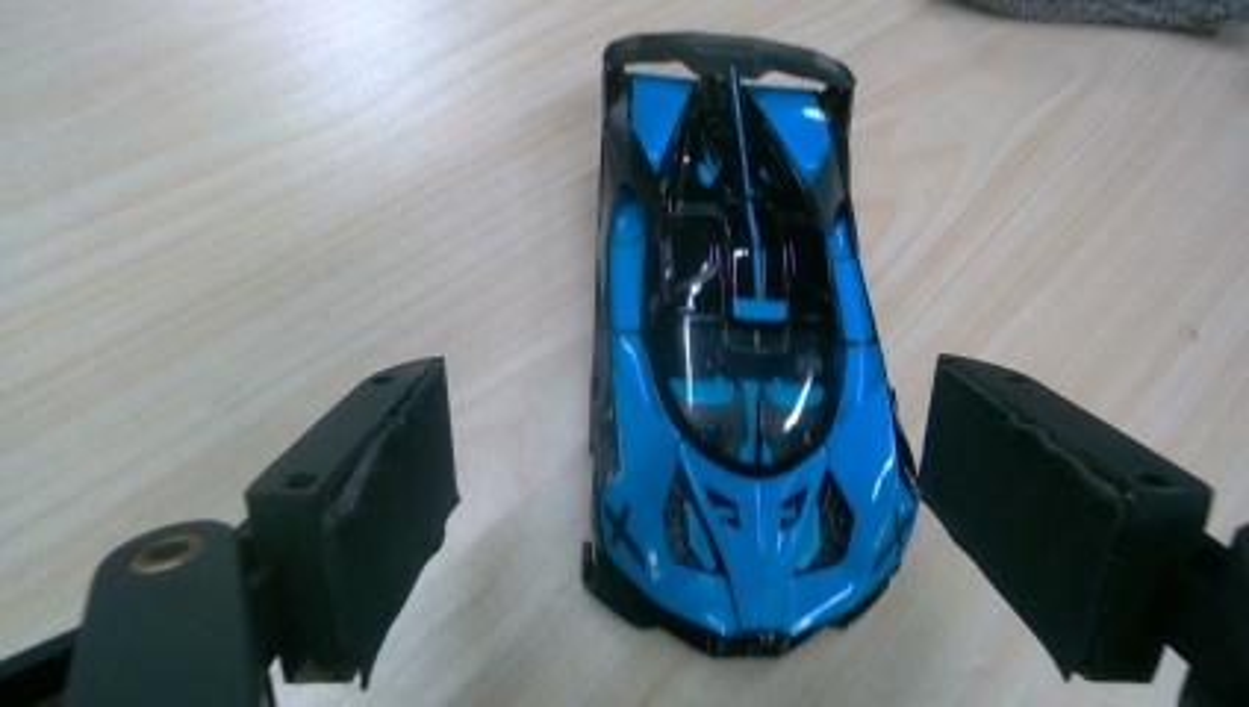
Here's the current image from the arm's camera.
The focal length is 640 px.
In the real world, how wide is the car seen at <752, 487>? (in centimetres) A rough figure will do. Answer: 6 cm
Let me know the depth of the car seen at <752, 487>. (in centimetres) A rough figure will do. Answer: 13 cm
